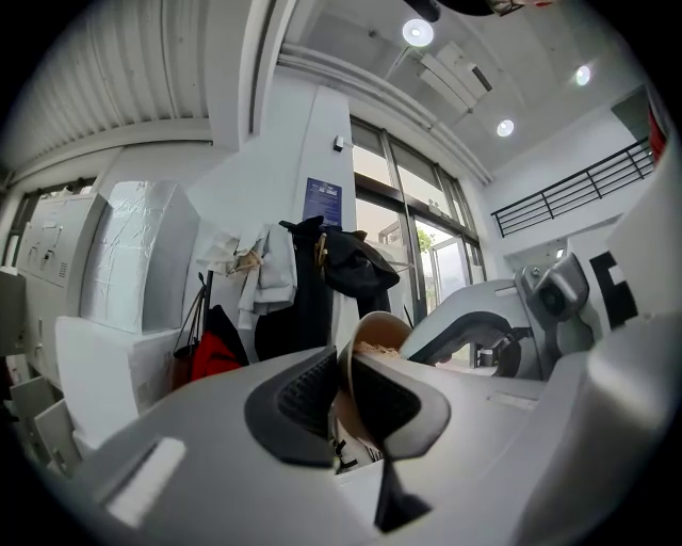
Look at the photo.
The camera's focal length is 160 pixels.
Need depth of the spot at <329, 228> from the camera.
89.9 cm
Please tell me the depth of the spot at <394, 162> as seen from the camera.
240.8 cm
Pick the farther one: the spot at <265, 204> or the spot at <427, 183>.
the spot at <427, 183>
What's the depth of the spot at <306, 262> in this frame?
69.2 cm
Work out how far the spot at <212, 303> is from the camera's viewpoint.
74.9 cm
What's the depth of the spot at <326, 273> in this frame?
63.8 cm
